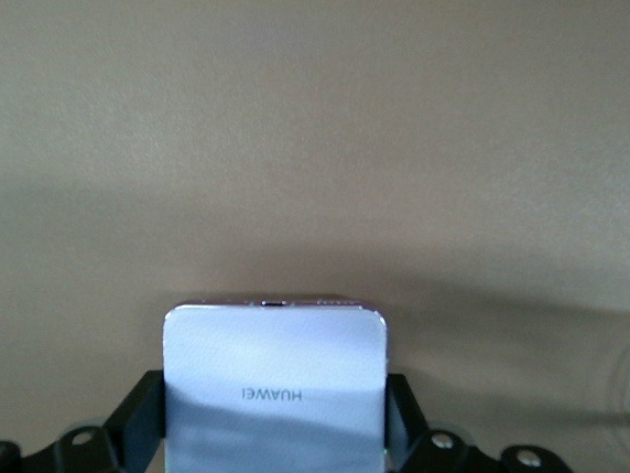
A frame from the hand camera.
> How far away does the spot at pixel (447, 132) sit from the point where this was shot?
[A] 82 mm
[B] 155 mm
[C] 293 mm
B
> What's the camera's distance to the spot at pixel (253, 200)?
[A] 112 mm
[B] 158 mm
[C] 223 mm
B
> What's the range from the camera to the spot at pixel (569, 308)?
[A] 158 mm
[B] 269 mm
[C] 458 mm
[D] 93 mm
A
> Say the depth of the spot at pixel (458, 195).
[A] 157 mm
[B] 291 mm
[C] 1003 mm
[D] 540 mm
A
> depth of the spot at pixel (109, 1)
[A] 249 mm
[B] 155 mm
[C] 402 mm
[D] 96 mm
B
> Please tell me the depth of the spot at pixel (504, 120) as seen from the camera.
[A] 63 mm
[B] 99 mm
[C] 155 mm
C
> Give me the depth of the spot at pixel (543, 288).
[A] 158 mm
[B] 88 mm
A
